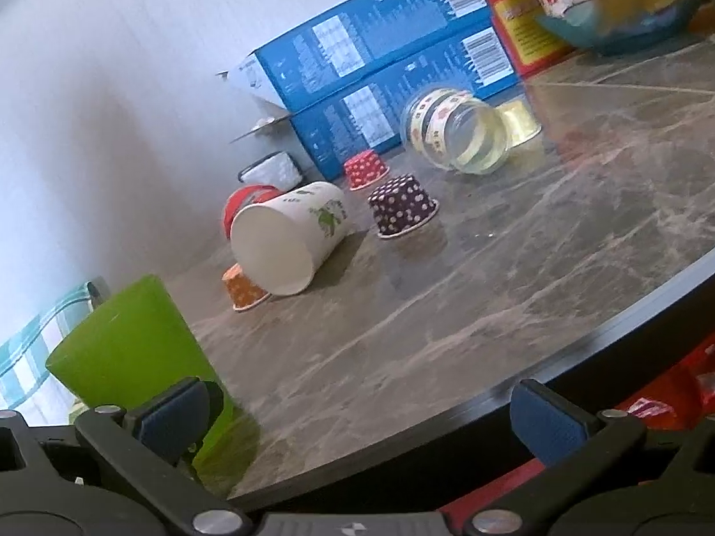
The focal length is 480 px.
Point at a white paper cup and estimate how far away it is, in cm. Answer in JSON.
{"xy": [290, 243], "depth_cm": 31.9}
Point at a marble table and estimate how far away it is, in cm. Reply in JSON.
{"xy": [590, 227], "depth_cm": 20.9}
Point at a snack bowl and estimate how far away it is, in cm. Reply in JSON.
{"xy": [622, 16], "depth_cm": 39.9}
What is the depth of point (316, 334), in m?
0.267
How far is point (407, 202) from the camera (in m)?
0.324
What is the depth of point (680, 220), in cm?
17.2
